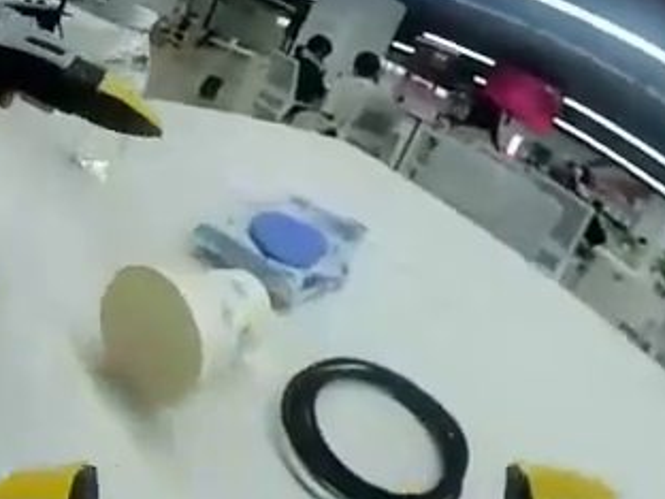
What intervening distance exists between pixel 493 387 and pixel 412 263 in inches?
9.33

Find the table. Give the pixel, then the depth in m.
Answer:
[614,391], 0.553 m

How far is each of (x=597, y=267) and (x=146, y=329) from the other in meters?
3.190

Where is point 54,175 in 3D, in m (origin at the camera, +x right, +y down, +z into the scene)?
(-0.269, -0.075, 0.377)

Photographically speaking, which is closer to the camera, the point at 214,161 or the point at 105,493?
the point at 105,493

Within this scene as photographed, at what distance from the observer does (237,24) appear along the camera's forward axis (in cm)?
473.6

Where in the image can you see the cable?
(374,433)

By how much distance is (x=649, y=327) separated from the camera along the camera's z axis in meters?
2.621

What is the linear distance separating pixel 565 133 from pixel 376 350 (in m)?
5.252

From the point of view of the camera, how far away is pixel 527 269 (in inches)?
36.40

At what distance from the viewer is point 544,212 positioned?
125.5cm

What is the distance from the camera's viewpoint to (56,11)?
0.605m

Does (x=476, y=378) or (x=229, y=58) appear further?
(x=229, y=58)

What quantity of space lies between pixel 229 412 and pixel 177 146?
466 mm

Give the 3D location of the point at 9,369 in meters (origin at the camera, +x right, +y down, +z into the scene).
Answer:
(-0.167, 0.061, 0.185)

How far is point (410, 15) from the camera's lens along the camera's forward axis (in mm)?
4738

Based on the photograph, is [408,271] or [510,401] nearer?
[510,401]

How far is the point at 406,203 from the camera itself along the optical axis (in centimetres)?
91.4

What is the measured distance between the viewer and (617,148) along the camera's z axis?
454.5 cm
